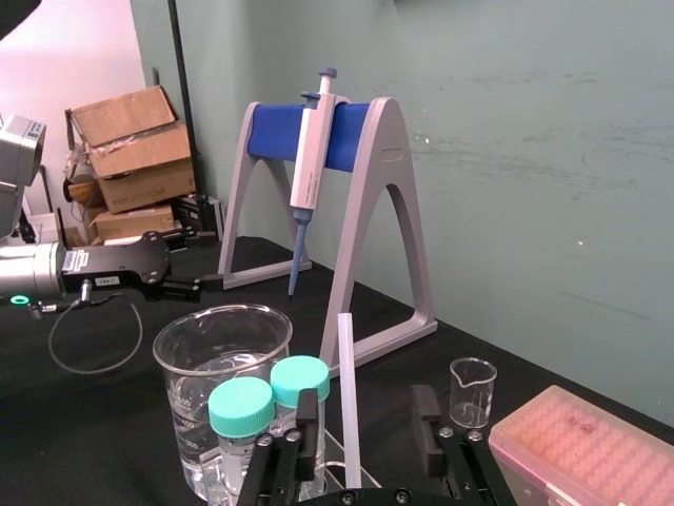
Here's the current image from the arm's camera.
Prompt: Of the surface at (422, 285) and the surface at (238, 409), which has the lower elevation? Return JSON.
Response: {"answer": "surface at (422, 285)"}

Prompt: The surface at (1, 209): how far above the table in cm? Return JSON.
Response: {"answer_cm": 19.5}

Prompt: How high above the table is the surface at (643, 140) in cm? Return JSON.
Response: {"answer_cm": 21.6}

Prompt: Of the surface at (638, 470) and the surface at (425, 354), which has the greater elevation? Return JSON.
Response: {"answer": "surface at (638, 470)"}

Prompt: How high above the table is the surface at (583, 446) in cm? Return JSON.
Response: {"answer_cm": 5.1}

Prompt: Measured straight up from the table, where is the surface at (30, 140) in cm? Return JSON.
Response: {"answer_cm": 24.8}

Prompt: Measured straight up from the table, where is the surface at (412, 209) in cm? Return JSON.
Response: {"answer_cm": 16.2}

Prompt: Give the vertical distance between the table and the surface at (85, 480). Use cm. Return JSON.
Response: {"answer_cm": 0.0}

